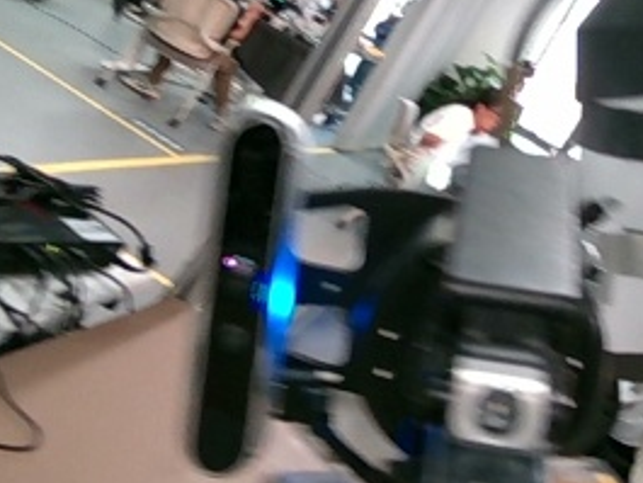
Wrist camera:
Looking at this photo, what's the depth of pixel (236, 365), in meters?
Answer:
0.290 m, roughly.
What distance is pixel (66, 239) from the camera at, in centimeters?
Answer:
Somewhere near 130.0 cm.
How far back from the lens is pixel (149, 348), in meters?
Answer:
1.287 m.
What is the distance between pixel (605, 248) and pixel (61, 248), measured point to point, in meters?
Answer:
They're about 1.020 m apart.
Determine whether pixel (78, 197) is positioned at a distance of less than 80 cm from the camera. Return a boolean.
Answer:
false
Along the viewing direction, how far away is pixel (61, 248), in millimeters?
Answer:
Looks like 1291 mm.
